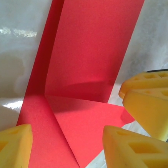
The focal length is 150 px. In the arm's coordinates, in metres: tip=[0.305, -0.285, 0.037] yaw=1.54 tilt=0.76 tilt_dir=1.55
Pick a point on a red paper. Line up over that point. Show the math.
Red paper: pixel (92, 48)
Going straight down, the gripper lands at: (47, 116)
Offset right in the image ≈ 0.045 m
Offset up in the image ≈ 0.040 m
Image right, in the arm's axes = (cos(yaw), sin(yaw)) = (cos(1.54), sin(1.54)) = (0.031, 1.000)
Image up, in the arm's axes = (-sin(yaw), cos(yaw)) = (-1.000, 0.031)
Move = offset right × image right + offset up × image up = 0.045 × (0.031, 1.000) + 0.040 × (-1.000, 0.031) = (-0.039, 0.046) m
New position = tip + move = (0.305, -0.285) + (-0.039, 0.046) = (0.266, -0.239) m
Distance to move = √((-0.039)² + 0.046²) = 0.060 m
Lined up to begin with (within 0.02 m)? 0.060 ≥ 0.02, so no
